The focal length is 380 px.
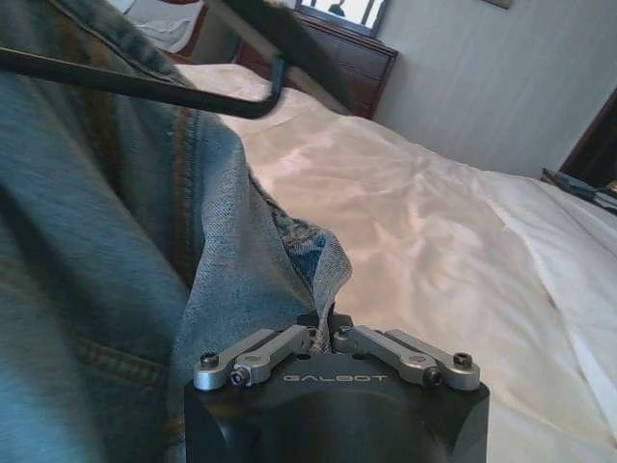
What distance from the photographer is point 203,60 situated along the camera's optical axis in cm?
285.9

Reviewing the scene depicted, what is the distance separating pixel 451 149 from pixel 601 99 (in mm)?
1082

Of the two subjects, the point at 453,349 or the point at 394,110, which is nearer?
the point at 453,349

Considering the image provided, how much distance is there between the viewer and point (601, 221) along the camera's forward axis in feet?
3.101

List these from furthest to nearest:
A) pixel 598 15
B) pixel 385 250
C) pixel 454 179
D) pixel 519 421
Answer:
pixel 598 15, pixel 454 179, pixel 385 250, pixel 519 421

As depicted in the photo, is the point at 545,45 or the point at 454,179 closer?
the point at 454,179

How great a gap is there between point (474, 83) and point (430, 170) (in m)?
2.262

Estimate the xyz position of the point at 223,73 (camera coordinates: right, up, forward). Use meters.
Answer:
(-0.270, 0.534, 1.254)

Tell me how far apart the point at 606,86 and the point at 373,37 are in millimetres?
1755

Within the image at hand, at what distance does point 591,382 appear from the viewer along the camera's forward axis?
0.431 metres

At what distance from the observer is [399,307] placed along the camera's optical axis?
47.0 cm

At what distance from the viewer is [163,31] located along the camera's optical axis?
2.760 metres

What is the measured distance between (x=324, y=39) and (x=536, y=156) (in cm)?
195.0

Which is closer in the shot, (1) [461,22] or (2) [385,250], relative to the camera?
(2) [385,250]

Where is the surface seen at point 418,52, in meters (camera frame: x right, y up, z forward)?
(0.909, 1.432, 2.961)

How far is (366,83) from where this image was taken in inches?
106.47

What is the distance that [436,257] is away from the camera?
1.938 feet

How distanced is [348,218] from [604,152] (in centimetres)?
307.4

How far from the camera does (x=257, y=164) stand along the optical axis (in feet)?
2.284

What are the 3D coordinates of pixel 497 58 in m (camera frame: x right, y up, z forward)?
(1.477, 1.334, 2.841)

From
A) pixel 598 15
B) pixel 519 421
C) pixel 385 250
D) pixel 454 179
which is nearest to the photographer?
pixel 519 421

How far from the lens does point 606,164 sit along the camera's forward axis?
274.7cm

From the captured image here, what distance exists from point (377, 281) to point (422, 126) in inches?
117.68
